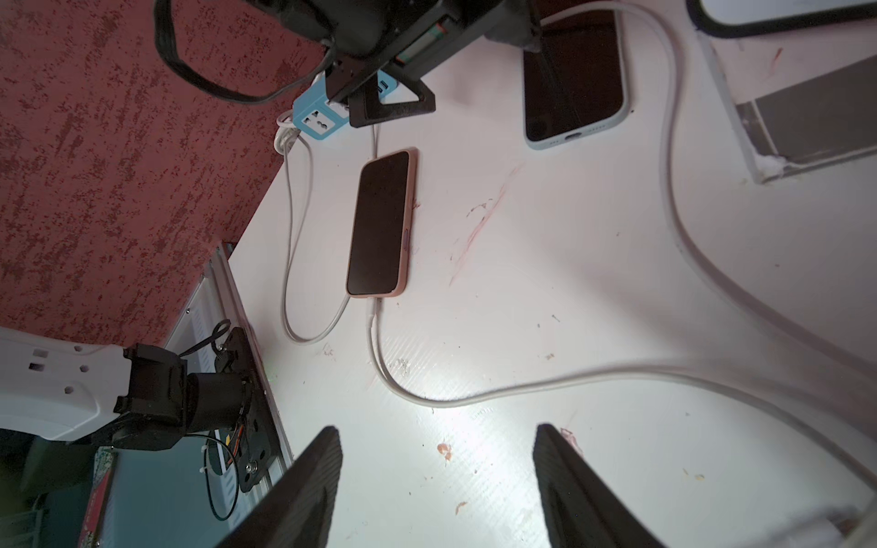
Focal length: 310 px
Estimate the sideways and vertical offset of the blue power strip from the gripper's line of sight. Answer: left by 157 mm, up by 73 mm
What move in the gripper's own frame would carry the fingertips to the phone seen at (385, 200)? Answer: left by 54 mm, up by 1 mm, forward by 262 mm
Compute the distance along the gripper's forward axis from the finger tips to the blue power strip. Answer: 401 mm
